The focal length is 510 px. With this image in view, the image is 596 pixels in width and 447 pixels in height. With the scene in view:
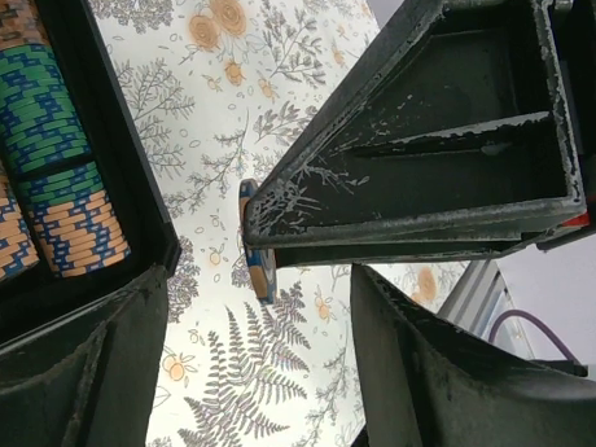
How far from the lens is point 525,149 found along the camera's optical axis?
13.3cm

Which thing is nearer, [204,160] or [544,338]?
[204,160]

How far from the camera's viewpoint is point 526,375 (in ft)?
0.247

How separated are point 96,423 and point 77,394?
12 mm

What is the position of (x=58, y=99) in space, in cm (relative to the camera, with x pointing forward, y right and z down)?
(23.5, -11.5, -6.0)

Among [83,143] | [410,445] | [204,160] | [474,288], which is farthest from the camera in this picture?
[474,288]

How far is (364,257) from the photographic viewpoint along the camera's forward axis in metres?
0.174

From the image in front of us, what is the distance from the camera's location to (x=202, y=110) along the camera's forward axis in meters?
0.372

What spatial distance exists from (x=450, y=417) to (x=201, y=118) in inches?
12.91

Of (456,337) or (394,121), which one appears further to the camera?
(394,121)

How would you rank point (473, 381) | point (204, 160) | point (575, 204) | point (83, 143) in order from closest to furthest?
1. point (473, 381)
2. point (575, 204)
3. point (83, 143)
4. point (204, 160)

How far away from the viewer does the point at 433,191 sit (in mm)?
134

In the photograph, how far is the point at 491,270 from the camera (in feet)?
2.404

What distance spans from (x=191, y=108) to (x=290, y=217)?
0.253 meters

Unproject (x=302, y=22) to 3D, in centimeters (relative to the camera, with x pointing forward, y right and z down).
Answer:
(50.3, 0.4, -20.0)

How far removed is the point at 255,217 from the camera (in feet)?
0.451

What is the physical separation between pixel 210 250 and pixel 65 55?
155 millimetres

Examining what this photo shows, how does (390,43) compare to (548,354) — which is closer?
(390,43)

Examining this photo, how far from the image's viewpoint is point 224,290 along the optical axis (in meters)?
0.353

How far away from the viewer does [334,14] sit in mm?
555

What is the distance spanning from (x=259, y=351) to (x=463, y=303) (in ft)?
1.163

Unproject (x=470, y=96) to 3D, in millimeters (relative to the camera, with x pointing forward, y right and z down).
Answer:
(138, 46, -34)

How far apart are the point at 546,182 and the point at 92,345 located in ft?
0.353
